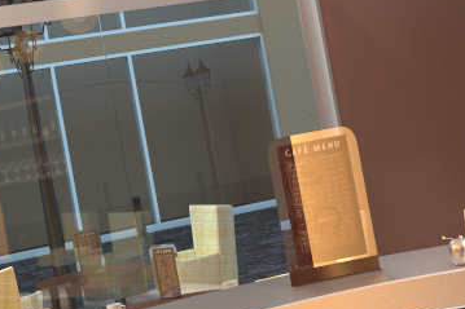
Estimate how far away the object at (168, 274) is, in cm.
617.1
